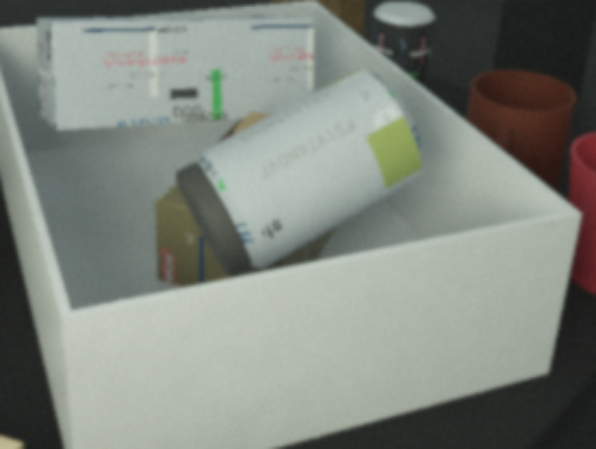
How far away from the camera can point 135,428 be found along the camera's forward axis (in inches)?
19.48

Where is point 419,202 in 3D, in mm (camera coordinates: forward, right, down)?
(720, 94, -17)

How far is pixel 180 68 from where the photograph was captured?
2.207ft

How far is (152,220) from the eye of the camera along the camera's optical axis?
0.735 metres

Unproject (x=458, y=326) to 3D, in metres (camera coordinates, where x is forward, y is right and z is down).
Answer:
(0.552, 0.094, 0.059)

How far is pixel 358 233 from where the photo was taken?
2.403 ft

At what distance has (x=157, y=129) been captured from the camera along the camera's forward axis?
0.855 metres

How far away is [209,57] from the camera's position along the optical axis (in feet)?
2.229

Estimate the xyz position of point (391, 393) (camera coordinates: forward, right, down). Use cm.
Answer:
(55.9, 5.5, 9.9)

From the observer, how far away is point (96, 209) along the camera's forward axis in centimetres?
74.5

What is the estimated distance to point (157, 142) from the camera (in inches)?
33.38

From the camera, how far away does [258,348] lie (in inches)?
19.66

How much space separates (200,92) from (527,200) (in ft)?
0.833

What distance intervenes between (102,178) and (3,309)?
0.180 m
